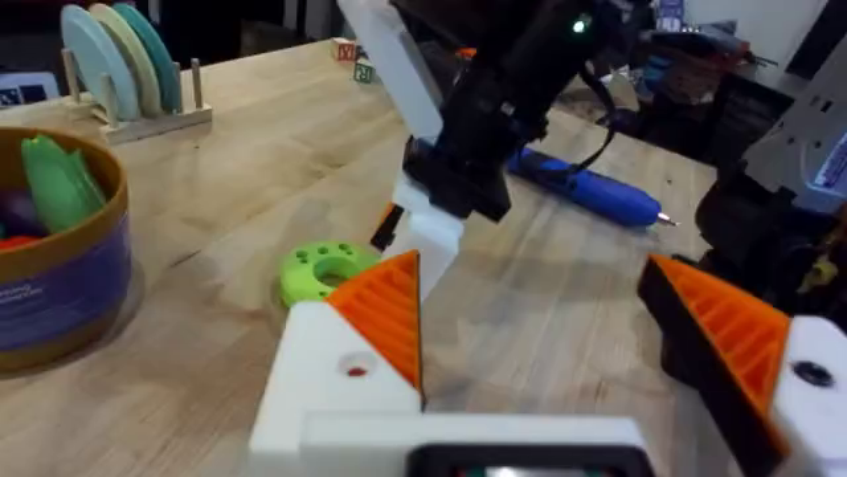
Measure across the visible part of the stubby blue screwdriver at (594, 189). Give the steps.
Actual span: about 4.4 cm
Edge pixels: (586, 207), (601, 175)
Span in the image = sqrt((601 - 586)^2 + (207 - 175)^2) = 35 px
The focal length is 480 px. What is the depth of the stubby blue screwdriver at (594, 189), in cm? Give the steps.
Distance = focal length * actual span / span in the image = 480 * 4.4 / 35 = 60.3 cm
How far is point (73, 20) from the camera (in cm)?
46.4
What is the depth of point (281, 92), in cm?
71.5
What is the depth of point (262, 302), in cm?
37.4
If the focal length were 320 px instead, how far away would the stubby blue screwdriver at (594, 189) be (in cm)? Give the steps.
Distance = focal length * actual span / span in the image = 320 * 4.4 / 35 = 40.2 cm
